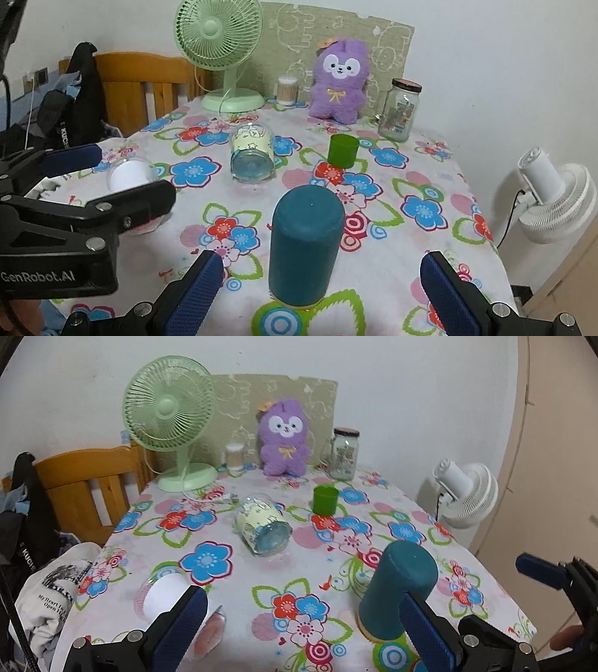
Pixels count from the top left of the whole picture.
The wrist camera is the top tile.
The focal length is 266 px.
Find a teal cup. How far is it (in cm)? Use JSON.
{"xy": [305, 244], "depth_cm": 17.9}
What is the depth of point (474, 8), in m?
0.520
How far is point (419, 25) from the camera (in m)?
0.588
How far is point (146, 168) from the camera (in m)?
0.281
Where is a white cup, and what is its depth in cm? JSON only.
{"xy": [127, 176], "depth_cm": 25.4}
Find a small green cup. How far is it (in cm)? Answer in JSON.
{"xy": [343, 150], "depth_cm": 45.3}
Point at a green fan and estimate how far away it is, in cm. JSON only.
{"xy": [220, 38], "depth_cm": 48.8}
